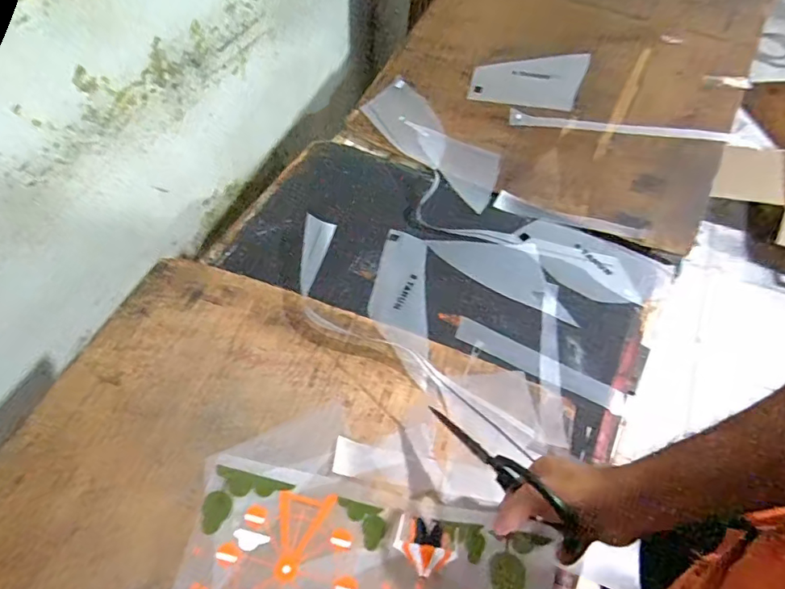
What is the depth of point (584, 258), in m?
0.730
